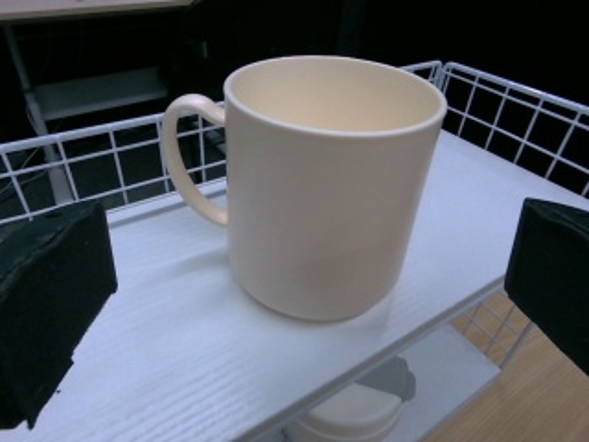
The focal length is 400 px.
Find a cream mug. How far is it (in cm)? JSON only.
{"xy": [332, 185], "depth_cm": 12.7}
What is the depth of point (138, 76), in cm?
200.6
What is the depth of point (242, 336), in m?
0.167
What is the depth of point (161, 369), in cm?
15.4
